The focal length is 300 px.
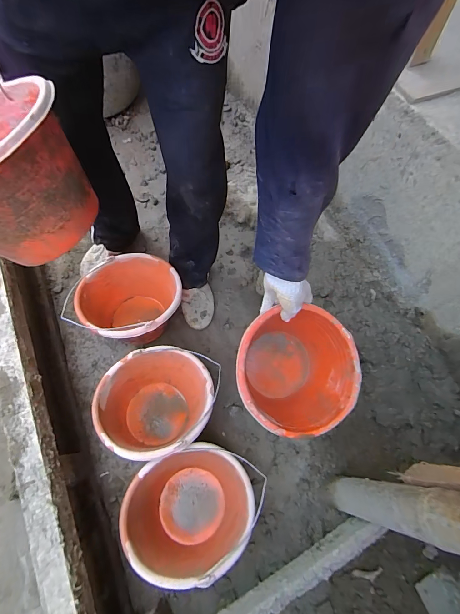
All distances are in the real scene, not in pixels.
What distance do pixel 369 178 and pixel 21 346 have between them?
3.101ft

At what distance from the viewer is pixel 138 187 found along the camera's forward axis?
1129 millimetres

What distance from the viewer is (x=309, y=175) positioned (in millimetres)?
326

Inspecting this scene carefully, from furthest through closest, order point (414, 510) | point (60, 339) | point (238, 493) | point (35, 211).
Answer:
point (60, 339) > point (238, 493) > point (414, 510) > point (35, 211)

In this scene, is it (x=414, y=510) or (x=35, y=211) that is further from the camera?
(x=414, y=510)

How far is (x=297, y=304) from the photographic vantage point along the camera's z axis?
53.6 cm

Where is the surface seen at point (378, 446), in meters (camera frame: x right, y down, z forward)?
(0.384, 0.359, 0.785)

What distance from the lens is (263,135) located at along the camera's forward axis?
31.8 cm

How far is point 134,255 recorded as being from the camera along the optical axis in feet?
2.693

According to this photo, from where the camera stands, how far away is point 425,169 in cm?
70.7

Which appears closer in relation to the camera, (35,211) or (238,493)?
(35,211)

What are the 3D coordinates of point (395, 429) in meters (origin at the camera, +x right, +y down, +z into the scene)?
(0.440, 0.326, 0.809)

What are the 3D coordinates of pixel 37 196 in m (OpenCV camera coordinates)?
(-0.236, -0.135, 0.373)

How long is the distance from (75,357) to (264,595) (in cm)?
69.0

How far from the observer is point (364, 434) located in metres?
0.799

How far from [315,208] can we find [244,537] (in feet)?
1.937

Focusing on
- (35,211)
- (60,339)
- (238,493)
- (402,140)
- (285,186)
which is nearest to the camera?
(285,186)

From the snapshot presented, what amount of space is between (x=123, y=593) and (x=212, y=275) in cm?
79.5

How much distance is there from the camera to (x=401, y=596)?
0.678 metres

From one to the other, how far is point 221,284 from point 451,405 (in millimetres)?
713

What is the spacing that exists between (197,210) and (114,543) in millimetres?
745

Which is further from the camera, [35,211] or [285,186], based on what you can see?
[35,211]

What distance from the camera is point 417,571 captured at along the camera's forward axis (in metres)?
0.694
